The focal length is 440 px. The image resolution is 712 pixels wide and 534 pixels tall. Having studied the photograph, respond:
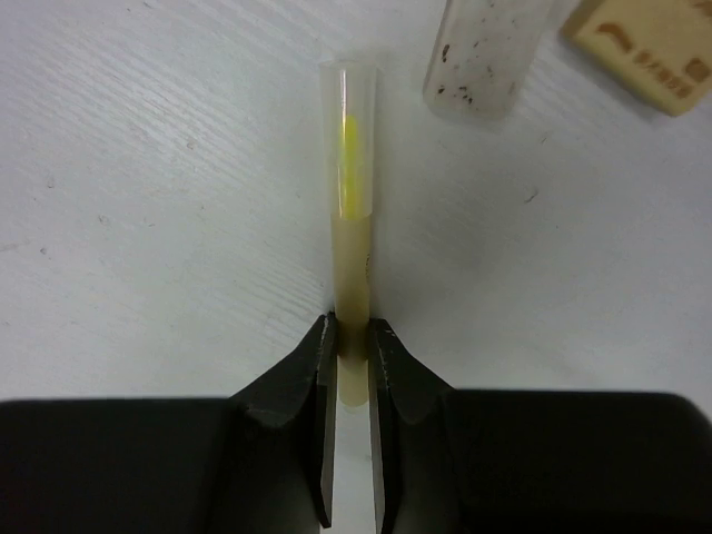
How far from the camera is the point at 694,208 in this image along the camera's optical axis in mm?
118

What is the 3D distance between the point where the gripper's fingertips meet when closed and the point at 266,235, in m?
0.04

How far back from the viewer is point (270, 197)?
125 mm

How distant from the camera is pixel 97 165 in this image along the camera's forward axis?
0.12 m

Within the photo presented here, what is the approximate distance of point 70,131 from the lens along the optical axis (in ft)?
0.39

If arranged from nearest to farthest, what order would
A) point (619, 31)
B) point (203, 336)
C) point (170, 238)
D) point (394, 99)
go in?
point (619, 31) < point (394, 99) < point (170, 238) < point (203, 336)

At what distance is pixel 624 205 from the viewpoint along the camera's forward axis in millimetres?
119

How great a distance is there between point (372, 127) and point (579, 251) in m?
0.07

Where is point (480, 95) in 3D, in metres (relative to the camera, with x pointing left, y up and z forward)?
(-0.028, 0.037, 0.095)

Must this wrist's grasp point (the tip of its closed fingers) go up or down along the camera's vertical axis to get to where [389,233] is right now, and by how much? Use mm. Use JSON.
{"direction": "up", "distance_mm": 30}

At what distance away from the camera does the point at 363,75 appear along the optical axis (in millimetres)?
101

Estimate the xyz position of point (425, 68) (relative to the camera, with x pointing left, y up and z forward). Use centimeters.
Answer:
(-1.8, 4.7, 10.4)

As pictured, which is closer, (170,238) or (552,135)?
(552,135)

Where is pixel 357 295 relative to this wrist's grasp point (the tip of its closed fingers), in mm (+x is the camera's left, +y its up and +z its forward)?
(-2, 12, -15)

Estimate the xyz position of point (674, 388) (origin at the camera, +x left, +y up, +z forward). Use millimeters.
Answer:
(-115, -44, 155)

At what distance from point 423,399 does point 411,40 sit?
8.0 centimetres

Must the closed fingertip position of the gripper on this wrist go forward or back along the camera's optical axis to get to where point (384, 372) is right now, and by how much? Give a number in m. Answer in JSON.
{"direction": "back", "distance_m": 0.055}

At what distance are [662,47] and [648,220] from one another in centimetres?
5.0

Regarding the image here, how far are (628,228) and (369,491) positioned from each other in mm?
156

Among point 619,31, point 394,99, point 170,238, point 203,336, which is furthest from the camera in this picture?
point 203,336

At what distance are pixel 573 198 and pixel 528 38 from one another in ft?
0.15

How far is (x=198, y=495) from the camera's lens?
0.100ft

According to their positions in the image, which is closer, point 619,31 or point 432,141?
point 619,31

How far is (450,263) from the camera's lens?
13.3 cm

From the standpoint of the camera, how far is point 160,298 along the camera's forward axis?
0.15 m

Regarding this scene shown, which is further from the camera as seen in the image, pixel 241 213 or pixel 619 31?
pixel 241 213

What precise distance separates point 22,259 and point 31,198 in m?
0.03
